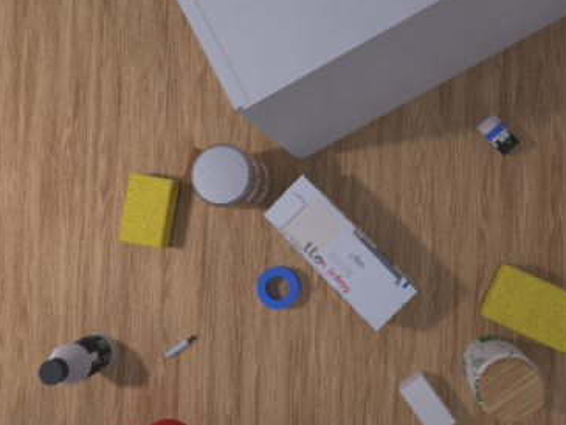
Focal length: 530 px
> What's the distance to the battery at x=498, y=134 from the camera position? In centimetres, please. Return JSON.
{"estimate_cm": 64}
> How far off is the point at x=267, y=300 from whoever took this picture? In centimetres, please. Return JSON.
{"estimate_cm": 70}
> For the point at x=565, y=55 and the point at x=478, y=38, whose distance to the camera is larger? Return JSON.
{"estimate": "point at x=565, y=55"}
